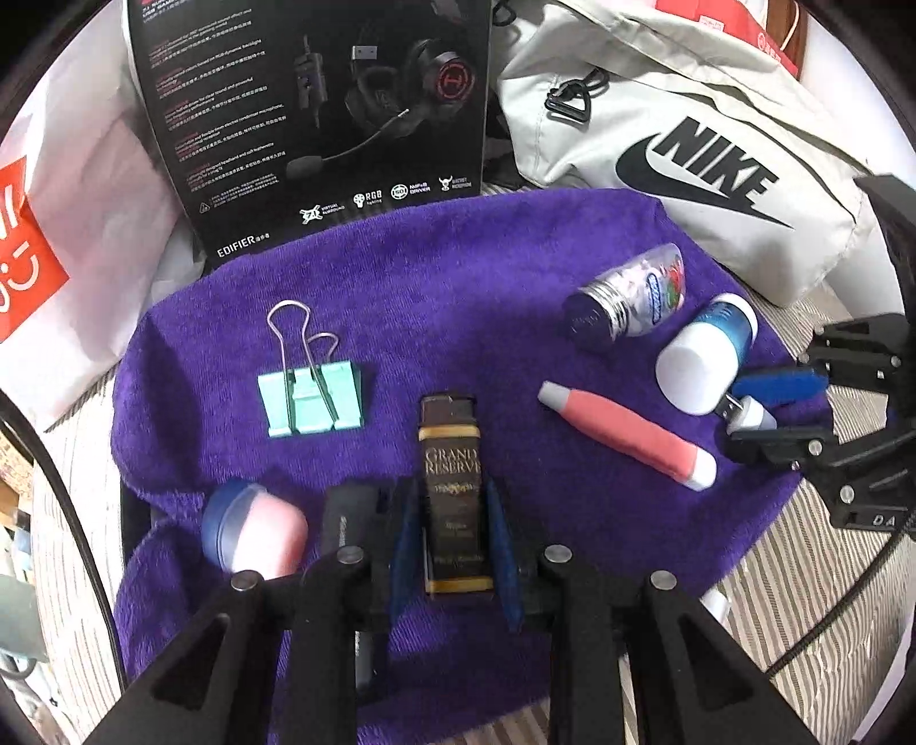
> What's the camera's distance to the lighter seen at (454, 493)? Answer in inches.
4.7in
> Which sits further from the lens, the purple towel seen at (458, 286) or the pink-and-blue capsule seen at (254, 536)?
The purple towel
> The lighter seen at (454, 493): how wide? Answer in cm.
2.1cm
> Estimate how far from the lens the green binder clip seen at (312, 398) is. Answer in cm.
13.3cm
